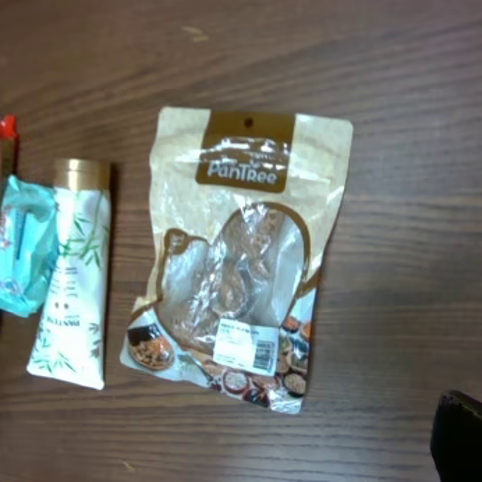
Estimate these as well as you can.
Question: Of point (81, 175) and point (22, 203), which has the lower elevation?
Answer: Point (22, 203)

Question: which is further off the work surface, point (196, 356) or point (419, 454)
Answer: Point (196, 356)

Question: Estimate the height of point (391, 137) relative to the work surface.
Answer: 0.0 centimeters

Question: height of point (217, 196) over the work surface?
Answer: 3.2 centimeters

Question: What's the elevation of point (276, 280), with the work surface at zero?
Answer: 1.9 centimeters

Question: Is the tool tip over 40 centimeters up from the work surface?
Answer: Nope

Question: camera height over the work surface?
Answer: 36.5 centimeters

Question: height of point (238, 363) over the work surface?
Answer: 2.5 centimeters

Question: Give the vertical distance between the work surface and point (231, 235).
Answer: 2.5 centimeters

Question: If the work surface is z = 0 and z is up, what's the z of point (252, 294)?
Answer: 2.2 centimeters

